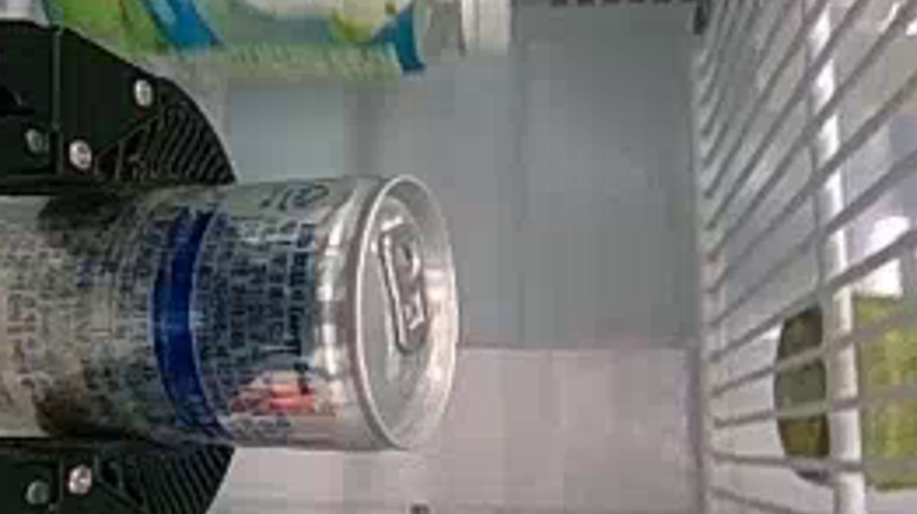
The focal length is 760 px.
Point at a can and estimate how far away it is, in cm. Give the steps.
Pixel: (194, 312)
Edges: (152, 194), (152, 438)
Size in the image = 438 - 194 = 244 px
Physical size ≈ 4.7 cm
Distance from the camera = focal length * physical size / size in the image = 760 * 4.7 / 244 = 14.6 cm
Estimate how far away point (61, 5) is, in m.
0.284
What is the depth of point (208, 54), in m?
0.299
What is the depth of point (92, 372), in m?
0.140
